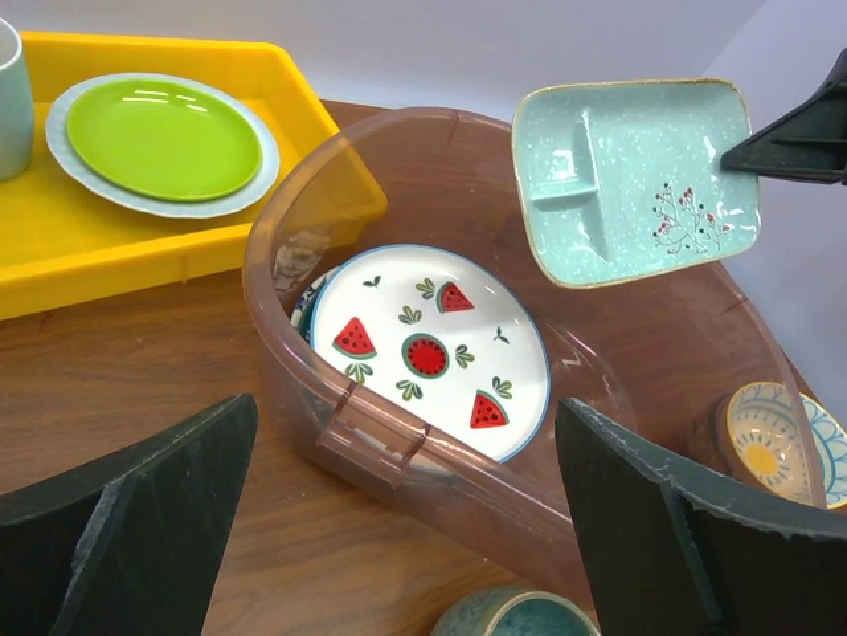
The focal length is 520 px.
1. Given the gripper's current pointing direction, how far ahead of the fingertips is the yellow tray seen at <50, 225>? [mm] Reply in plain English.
Approx. 243 millimetres.
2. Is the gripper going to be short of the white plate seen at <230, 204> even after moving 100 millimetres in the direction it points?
Yes.
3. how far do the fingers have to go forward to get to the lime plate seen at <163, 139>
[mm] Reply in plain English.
The lime plate seen at <163, 139>: 338 millimetres.
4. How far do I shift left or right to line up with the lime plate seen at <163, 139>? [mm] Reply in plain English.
Looks like 224 millimetres left.
